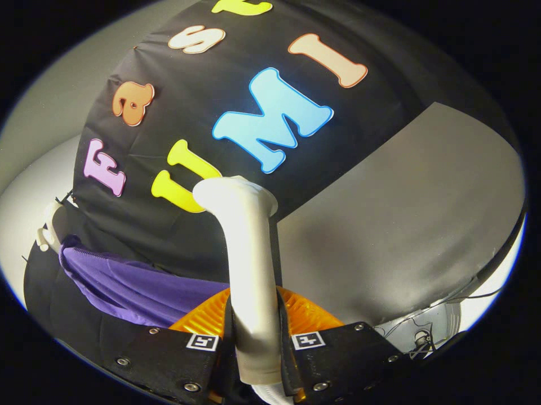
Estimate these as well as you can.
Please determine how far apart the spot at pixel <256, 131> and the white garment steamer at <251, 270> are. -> Approximately 0.602 metres
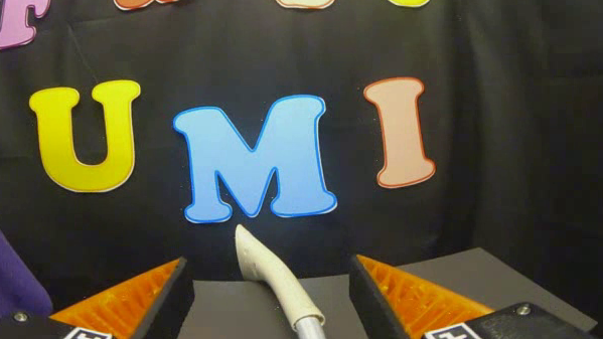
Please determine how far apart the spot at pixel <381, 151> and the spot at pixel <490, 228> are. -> Approximately 0.400 metres
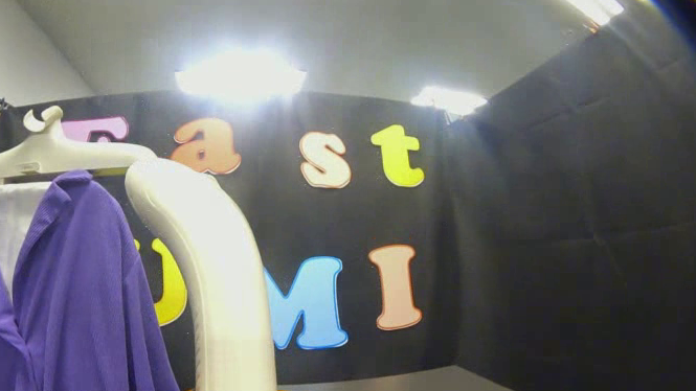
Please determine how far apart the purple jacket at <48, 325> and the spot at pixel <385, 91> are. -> Approximately 3.899 metres
